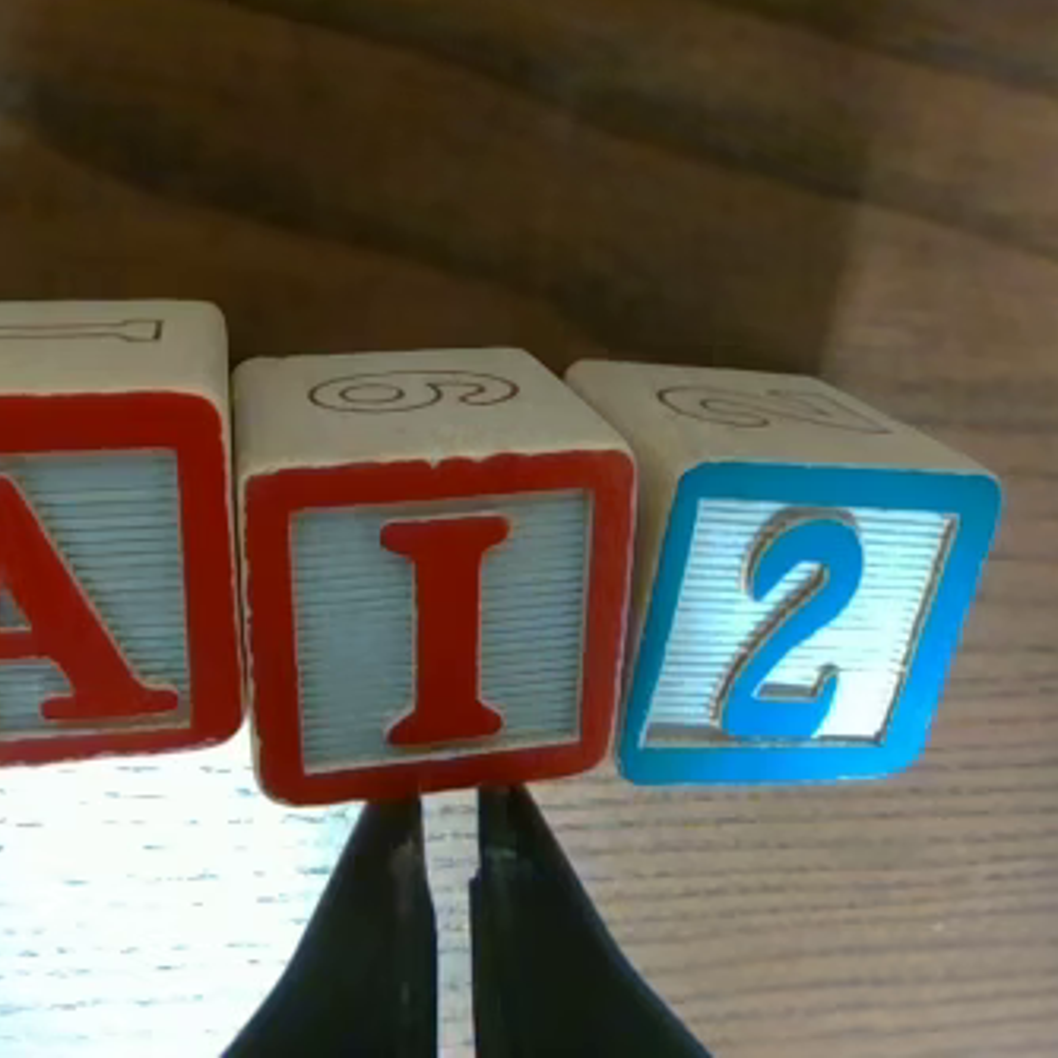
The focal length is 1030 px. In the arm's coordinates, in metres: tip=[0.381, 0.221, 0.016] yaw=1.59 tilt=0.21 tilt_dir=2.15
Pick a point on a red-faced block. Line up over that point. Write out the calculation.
Red-faced block: at (435, 470)
Going straight down, the gripper lands at: (382, 724)
Gap right in the image ≈ 0.000 m
Gap up in the image ≈ 0.041 m
Image right, in the arm's axes = (cos(yaw), sin(yaw)) = (cos(1.59), sin(1.59)) = (-0.019, 1.000)
Image up, in the arm's axes = (-sin(yaw), cos(yaw)) = (-1.000, -0.019)
Move = gap right × image right + gap up × image up = 0.000 × (-0.019, 1.000) + 0.041 × (-1.000, -0.019) = (-0.041, -0.001) m
New position = tip + move = (0.381, 0.221) + (-0.041, -0.001) = (0.340, 0.220) m
Length of the move = √((-0.041)² + (-0.001)²) = 0.041 m
Lined up already (within 0.02 m)? 0.041 ≥ 0.02, so no
